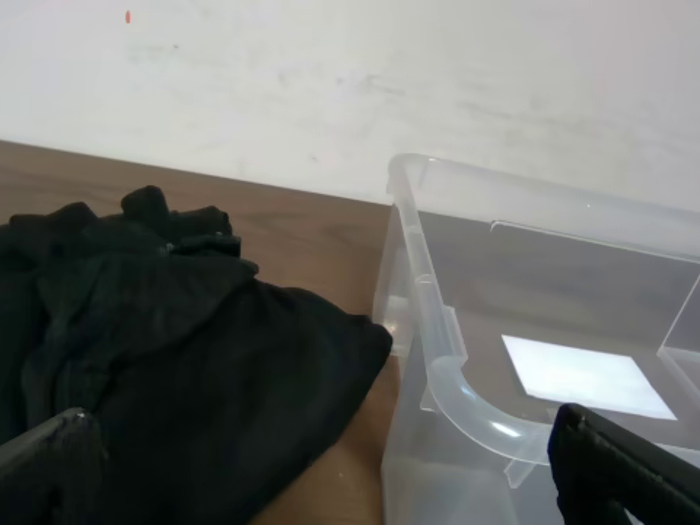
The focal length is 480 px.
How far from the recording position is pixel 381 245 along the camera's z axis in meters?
0.535

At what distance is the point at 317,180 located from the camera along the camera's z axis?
60.8 centimetres

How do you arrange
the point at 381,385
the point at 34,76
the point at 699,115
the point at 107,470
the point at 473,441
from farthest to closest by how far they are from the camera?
the point at 699,115, the point at 34,76, the point at 381,385, the point at 107,470, the point at 473,441

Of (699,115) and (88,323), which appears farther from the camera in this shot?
(699,115)

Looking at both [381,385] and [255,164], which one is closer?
[381,385]

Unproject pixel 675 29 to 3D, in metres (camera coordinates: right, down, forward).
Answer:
(0.359, -0.257, 0.547)

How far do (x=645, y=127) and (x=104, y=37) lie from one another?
2.116 ft

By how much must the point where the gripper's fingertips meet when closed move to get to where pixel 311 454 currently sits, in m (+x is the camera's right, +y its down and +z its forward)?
(-0.013, 0.071, 0.164)

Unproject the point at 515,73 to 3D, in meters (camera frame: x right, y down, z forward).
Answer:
(0.189, -0.217, 0.557)

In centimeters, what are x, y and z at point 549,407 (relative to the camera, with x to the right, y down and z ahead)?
(14.9, 10.9, 36.6)

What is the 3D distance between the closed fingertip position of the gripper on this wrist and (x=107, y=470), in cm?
16.2

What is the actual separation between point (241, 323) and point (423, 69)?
0.397 metres

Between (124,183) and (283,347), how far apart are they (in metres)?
0.356

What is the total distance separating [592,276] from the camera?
0.432m

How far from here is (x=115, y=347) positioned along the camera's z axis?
0.788 feet

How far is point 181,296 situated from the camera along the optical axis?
0.274m

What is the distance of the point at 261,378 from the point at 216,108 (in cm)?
39.7

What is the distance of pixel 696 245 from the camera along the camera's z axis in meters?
0.419

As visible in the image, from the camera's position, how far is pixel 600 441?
3.12 inches

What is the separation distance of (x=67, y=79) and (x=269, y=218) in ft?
0.942

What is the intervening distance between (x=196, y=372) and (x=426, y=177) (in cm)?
23.1

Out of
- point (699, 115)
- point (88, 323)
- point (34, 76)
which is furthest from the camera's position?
point (699, 115)

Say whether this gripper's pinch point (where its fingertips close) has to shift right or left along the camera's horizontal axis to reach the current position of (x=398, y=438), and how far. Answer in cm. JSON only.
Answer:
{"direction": "right", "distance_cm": 3.5}

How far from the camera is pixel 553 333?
45.2cm

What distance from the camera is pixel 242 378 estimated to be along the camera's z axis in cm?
26.1

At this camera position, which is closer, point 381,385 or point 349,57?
point 381,385

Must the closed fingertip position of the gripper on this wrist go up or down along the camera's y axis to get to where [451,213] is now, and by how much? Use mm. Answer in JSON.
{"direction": "up", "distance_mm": 74}
